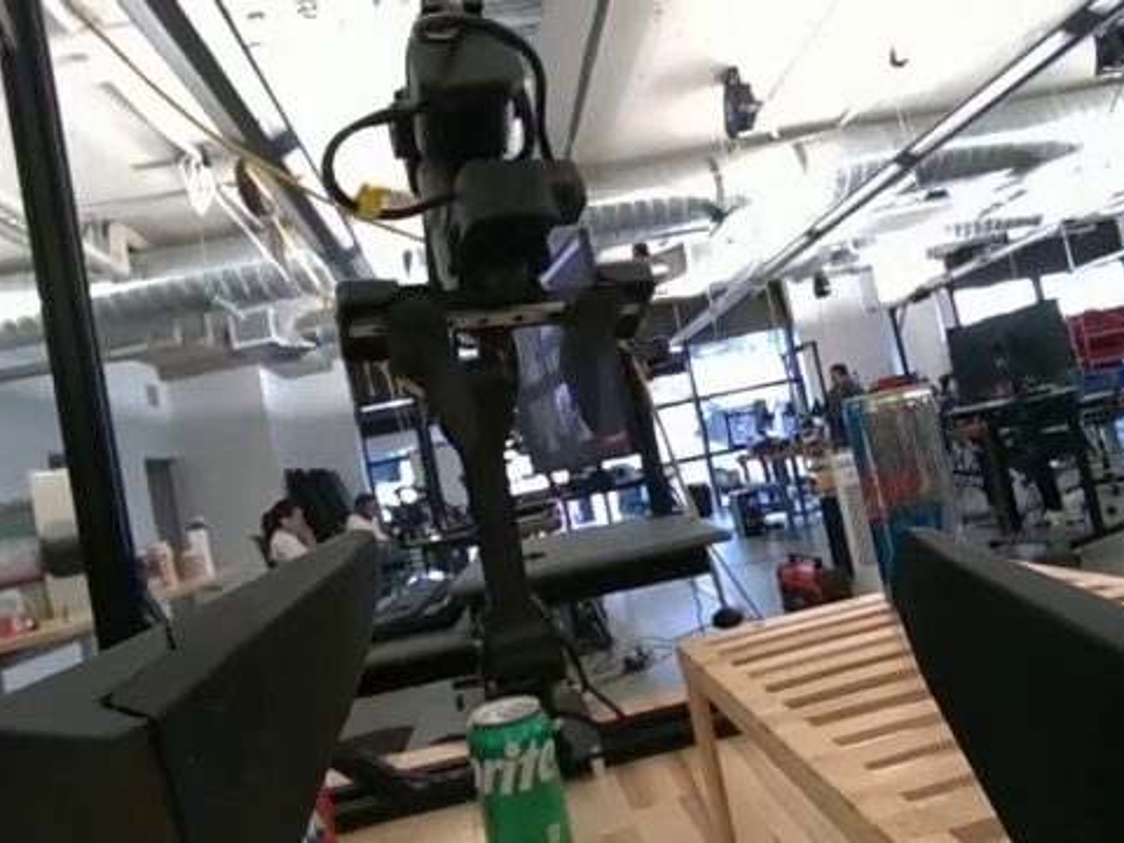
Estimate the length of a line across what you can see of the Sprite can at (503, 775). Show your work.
Physical size: about 6.4 cm
Edge pixels: (473, 781), (559, 766)
Size in pixels = sqrt((559 - 473)^2 + (781 - 766)^2) = 87 px
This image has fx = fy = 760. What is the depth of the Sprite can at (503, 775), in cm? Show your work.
Distance = focal length * physical size / size in pixels = 760 * 6.4 / 87 = 55.9 cm
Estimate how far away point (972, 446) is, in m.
4.691
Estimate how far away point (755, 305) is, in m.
5.638
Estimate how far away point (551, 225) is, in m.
0.405
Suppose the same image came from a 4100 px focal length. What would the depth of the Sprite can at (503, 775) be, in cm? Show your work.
Distance = focal length * physical size / size in pixels = 4100 * 6.4 / 87 = 301.6 cm
